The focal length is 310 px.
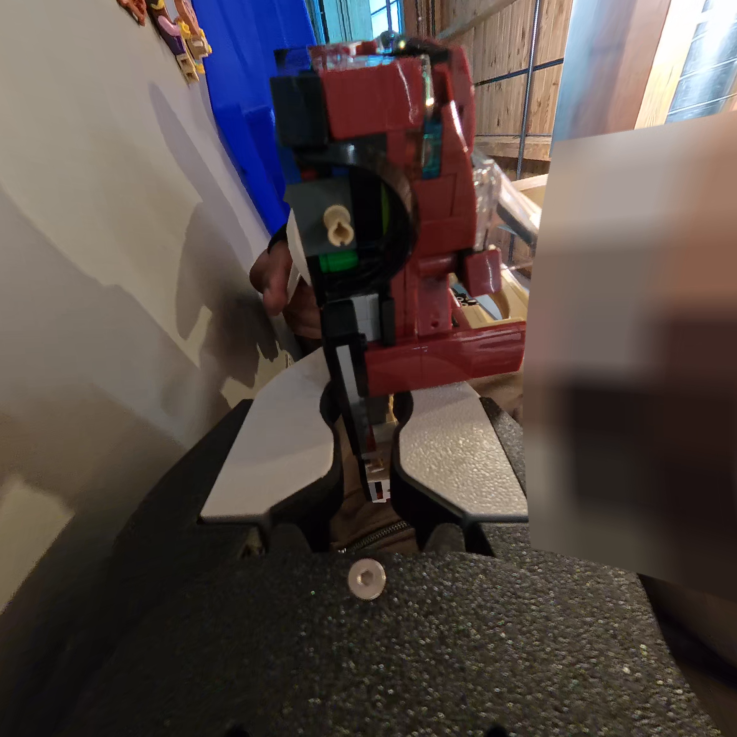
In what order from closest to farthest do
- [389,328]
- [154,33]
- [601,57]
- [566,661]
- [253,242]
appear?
[566,661], [389,328], [154,33], [253,242], [601,57]

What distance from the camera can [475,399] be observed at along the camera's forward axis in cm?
9.3

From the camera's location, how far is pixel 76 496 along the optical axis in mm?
71

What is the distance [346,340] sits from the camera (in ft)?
0.276

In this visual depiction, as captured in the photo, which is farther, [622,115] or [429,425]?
[622,115]

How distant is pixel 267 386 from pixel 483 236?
0.075 metres

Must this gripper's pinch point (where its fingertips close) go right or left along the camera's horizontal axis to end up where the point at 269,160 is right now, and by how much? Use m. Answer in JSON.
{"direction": "left", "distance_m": 0.100}

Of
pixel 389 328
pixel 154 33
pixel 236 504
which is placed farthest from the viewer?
pixel 154 33

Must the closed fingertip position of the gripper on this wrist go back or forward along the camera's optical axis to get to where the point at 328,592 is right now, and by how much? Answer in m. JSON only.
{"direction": "back", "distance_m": 0.096}

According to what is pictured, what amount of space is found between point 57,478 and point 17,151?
0.267 feet

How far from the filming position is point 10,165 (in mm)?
75

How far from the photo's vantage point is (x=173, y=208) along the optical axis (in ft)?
0.502

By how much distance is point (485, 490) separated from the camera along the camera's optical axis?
0.068 m

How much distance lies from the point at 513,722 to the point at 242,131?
15.24 inches

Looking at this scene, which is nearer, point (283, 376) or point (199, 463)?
point (199, 463)

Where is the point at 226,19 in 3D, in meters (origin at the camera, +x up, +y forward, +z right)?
(0.324, 0.287, -0.132)

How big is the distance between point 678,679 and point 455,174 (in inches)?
3.67

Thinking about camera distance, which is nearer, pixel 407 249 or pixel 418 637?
pixel 418 637

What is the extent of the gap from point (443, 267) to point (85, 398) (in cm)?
9.8

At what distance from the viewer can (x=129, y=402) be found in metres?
0.094

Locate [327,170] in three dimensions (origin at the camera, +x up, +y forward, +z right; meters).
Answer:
(0.042, 0.066, -0.009)

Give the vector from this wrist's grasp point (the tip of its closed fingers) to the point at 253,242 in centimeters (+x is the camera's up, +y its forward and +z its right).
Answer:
(11.5, 16.2, -11.3)

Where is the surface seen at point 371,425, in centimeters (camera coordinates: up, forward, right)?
(-2.0, 10.8, 0.1)

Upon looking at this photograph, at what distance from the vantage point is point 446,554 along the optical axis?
5.3 cm

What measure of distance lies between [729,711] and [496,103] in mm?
5169

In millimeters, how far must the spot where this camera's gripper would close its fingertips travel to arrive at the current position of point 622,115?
2758

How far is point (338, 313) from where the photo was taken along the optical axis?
0.270ft
